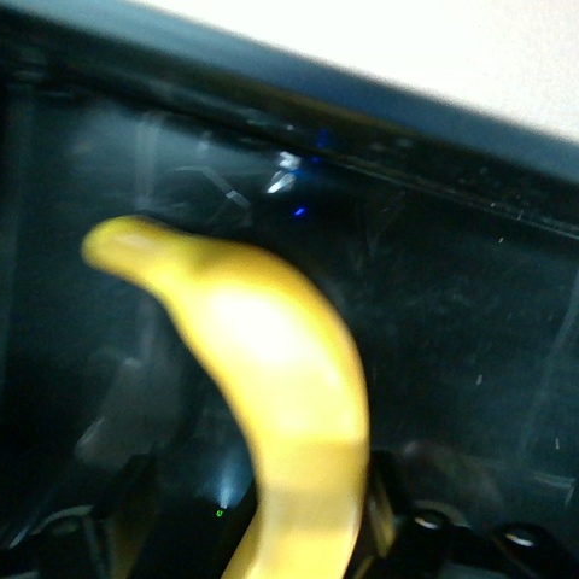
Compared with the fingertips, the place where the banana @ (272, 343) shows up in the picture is higher.
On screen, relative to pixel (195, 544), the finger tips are higher.
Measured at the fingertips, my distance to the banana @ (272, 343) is 59 mm.
